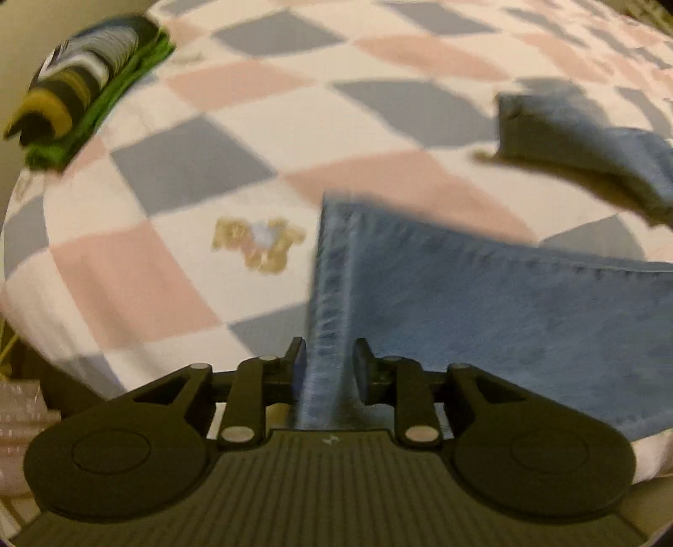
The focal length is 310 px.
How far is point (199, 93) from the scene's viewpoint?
31.6cm

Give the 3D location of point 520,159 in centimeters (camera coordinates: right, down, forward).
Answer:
(19.2, -11.8, 27.4)

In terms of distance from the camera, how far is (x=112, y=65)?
29.8 cm

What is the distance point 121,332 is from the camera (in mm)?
226

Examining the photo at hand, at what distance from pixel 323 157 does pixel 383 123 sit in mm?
78

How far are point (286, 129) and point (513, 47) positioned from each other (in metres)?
0.397

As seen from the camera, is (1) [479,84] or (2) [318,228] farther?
(1) [479,84]

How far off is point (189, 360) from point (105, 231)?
0.168 metres

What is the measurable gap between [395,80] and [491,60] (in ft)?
0.552

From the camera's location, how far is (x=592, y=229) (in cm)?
24.8

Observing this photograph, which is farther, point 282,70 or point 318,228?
point 282,70

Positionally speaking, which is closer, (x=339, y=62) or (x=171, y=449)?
(x=171, y=449)

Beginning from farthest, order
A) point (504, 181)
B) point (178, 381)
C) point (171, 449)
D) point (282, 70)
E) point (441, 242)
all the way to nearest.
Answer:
point (282, 70)
point (504, 181)
point (441, 242)
point (178, 381)
point (171, 449)

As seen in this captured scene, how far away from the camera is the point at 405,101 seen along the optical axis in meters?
0.305

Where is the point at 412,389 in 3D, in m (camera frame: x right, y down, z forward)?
(0.022, 0.033, 0.084)

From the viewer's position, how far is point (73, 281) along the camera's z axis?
0.781ft

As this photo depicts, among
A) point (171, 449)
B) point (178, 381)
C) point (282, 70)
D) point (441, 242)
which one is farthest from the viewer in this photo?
point (282, 70)

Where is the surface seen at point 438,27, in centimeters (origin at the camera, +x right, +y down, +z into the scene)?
(15.6, -37.3, 35.5)

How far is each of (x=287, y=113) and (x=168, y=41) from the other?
32.6 cm

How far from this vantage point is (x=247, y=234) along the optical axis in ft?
0.810

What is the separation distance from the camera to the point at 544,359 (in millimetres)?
202

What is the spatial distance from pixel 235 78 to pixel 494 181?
0.319m

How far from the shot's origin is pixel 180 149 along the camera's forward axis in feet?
0.937
